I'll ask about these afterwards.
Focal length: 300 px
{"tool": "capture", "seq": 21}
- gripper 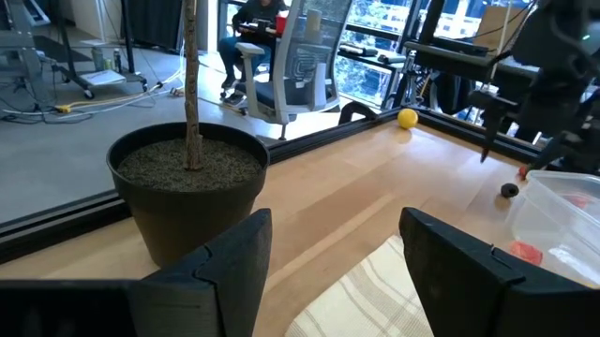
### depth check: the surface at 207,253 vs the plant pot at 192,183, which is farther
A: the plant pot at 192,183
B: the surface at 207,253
A: the plant pot at 192,183

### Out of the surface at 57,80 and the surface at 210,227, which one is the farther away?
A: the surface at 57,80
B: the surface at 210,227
A: the surface at 57,80

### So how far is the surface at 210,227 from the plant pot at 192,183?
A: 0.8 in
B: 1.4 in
B: 1.4 in

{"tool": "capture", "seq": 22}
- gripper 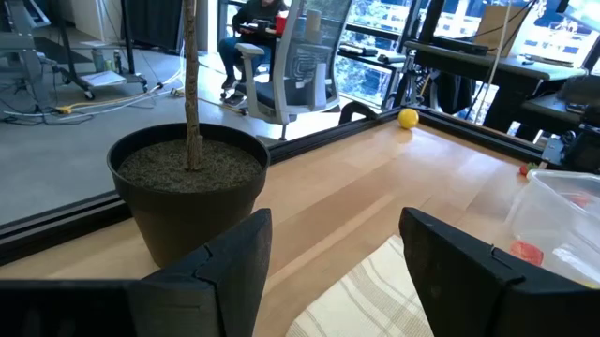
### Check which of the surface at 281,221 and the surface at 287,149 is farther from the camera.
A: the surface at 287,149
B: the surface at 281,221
A: the surface at 287,149

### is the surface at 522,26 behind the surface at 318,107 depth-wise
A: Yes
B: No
B: No

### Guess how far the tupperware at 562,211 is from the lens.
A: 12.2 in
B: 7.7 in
A: 12.2 in

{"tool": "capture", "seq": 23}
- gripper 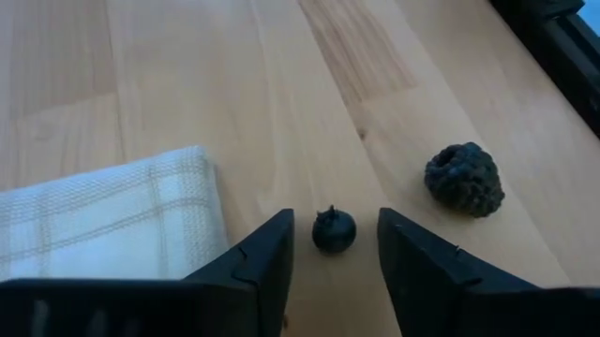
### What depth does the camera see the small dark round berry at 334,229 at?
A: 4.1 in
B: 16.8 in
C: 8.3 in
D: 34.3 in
A: 4.1 in

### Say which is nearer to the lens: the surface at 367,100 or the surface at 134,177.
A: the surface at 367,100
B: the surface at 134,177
B: the surface at 134,177

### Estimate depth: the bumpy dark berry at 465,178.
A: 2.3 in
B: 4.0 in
B: 4.0 in

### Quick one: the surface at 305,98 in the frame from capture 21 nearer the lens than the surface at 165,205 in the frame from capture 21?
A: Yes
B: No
B: No

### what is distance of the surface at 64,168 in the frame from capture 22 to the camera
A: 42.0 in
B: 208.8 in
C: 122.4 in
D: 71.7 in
D: 71.7 in

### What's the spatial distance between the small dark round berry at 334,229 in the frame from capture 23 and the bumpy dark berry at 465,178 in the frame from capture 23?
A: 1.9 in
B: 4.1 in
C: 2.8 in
A: 1.9 in

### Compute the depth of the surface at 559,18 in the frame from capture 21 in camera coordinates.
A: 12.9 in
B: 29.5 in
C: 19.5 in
A: 12.9 in

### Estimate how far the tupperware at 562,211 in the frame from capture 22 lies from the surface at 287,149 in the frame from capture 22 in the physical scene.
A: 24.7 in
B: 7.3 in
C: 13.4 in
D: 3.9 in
C: 13.4 in

